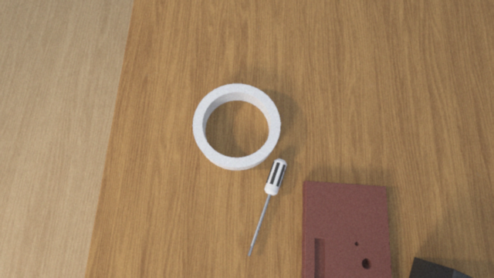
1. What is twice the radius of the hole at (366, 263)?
1.0 centimeters.
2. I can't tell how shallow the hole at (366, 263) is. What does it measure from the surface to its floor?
1.1 centimeters.
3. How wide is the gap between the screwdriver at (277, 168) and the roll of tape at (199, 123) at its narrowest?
0.9 centimeters.
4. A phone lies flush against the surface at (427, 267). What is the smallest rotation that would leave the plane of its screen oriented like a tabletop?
90°.
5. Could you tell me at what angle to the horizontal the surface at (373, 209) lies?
0°.
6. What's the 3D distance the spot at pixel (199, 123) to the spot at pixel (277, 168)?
9.9 centimeters.
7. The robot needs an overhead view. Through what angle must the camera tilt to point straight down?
14°.
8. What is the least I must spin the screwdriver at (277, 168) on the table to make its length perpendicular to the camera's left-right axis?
16°.
